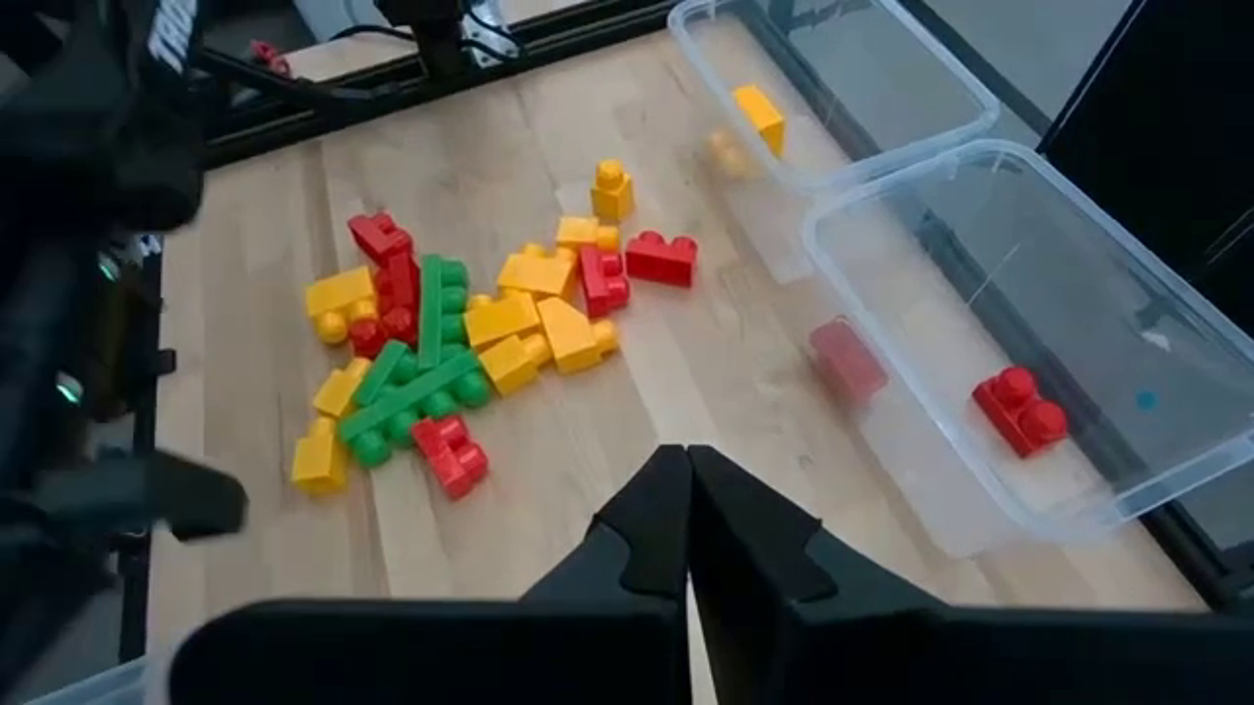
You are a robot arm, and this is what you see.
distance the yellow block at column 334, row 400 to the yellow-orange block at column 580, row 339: 213 millimetres
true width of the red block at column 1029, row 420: 39 millimetres
